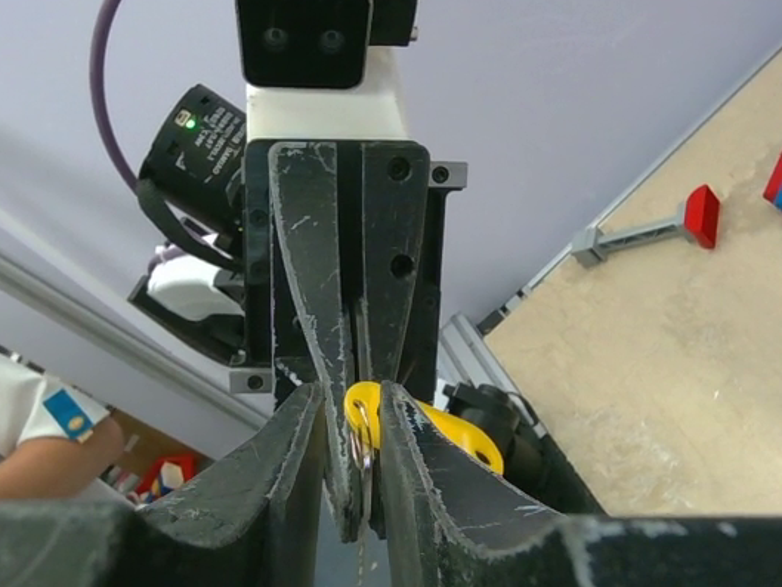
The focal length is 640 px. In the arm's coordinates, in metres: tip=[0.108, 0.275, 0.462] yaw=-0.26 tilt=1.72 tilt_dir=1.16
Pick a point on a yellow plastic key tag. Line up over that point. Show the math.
Yellow plastic key tag: at (357, 419)
Where the gripper would land: below the image
Offset right in the image ≈ -0.008 m
Offset up in the image ≈ 0.018 m
Image right, in the arm's axes = (cos(yaw), sin(yaw)) = (cos(-0.26), sin(-0.26)) = (0.966, -0.257)
Image up, in the arm's axes = (-sin(yaw), cos(yaw)) = (0.257, 0.966)
Move = offset right × image right + offset up × image up = -0.008 × (0.966, -0.257) + 0.018 × (0.257, 0.966) = (-0.003, 0.019) m
New position = tip + move = (0.108, 0.275) + (-0.003, 0.019) = (0.105, 0.294) m
Length of the move = √((-0.003)² + 0.019²) = 0.019 m
Lined up before moving (within 0.02 m)? 0.019 < 0.02, so yes
